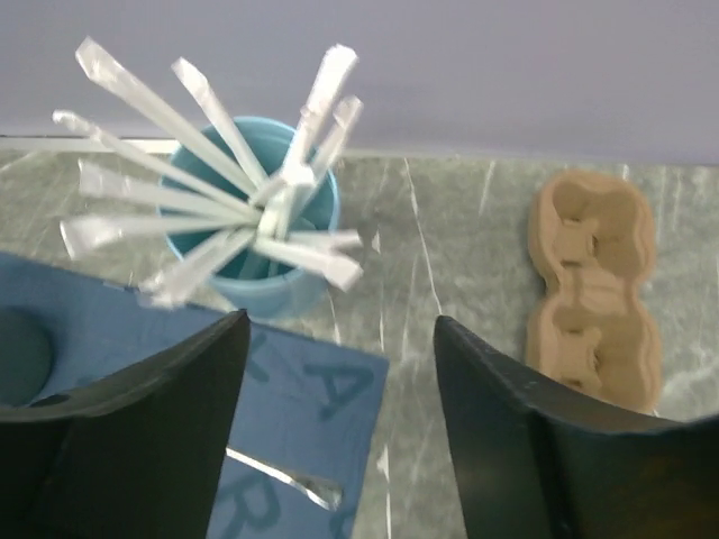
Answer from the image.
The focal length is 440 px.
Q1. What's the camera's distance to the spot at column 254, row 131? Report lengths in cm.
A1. 27.5 cm

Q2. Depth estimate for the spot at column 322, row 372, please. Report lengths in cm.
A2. 38.4 cm

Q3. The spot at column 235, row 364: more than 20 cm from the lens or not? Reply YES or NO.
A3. NO

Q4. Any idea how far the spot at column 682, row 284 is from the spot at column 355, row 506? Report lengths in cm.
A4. 38.9 cm

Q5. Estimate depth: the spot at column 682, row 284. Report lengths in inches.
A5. 17.5 in

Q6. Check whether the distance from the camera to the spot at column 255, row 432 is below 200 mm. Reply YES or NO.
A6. NO

